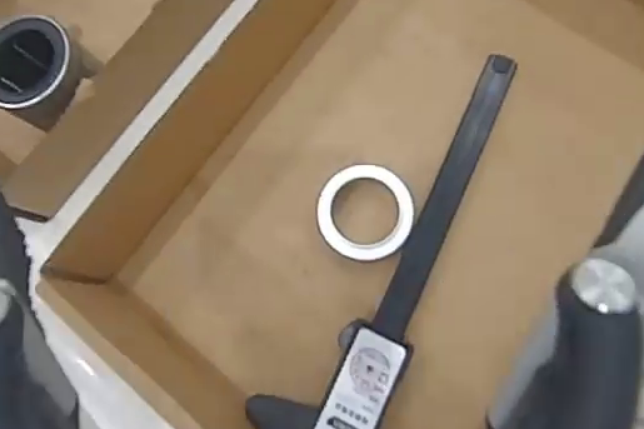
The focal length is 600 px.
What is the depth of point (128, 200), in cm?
29.7
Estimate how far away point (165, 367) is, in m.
0.273
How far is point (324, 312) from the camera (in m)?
0.309
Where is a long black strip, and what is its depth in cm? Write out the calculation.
Pixel: (420, 253)
Edges: (385, 334), (502, 56)
Size in the image = √((502 - 385)² + (334 - 56)²) = 302 px
True size ≈ 16.1 cm
Depth = focal length · true size / size in the image = 600 · 16.1 / 302 = 32.0 cm
